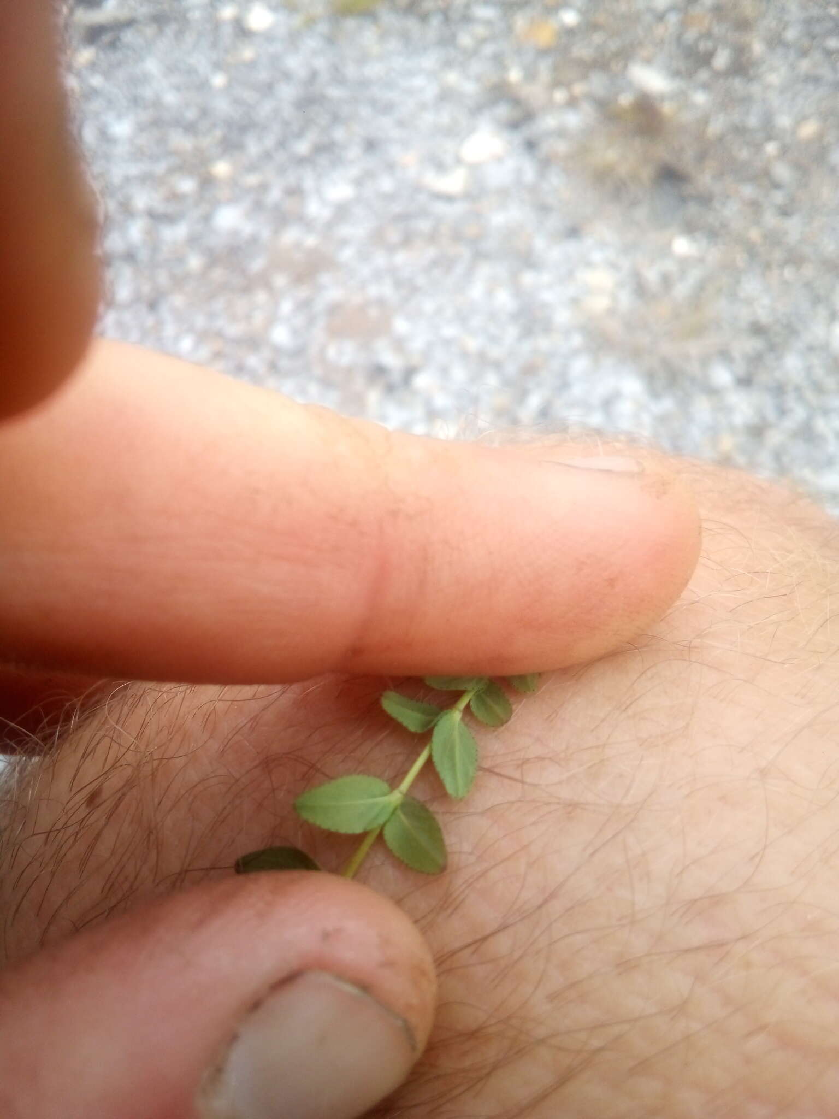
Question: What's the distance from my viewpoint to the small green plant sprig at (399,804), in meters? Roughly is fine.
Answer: About 0.12 meters.

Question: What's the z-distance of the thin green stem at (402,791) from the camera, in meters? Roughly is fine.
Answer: About 0.12 meters.

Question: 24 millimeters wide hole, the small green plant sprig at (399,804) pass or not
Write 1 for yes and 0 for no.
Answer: 1

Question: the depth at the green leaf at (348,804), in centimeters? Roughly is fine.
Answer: About 12 centimeters.

